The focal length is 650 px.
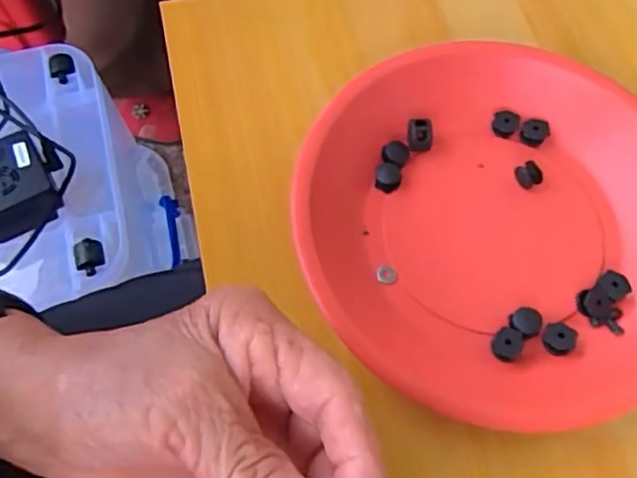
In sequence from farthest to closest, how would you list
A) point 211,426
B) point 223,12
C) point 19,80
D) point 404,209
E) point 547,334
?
point 19,80 > point 223,12 > point 404,209 > point 547,334 > point 211,426

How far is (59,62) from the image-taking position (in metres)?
0.640

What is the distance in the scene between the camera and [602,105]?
330 mm

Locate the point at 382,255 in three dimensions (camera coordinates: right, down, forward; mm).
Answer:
(32, 8, 330)

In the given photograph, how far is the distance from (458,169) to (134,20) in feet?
1.497

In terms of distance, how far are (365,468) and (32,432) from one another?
0.106 m

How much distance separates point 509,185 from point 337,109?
0.098m

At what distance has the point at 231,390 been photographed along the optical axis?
0.676 ft

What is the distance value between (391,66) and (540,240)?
118mm

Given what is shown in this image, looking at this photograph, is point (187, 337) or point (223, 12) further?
point (223, 12)

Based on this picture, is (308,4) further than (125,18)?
No

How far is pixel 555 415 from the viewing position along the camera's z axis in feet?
0.899

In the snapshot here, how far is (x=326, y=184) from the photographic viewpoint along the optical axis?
31.7 cm

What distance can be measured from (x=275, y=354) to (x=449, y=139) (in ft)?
0.620

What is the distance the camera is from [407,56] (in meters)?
0.342

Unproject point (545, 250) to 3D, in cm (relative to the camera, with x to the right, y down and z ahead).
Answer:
(11.2, 0.5, 32.7)

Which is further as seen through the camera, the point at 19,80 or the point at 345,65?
the point at 19,80

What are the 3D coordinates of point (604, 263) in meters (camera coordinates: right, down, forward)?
(0.137, 0.012, 0.318)

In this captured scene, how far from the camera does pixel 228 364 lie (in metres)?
0.208

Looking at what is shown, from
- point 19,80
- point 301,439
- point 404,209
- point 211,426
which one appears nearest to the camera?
point 211,426

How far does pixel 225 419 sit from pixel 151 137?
763 mm

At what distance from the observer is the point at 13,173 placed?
0.561 metres

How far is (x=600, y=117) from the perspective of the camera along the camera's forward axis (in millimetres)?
330
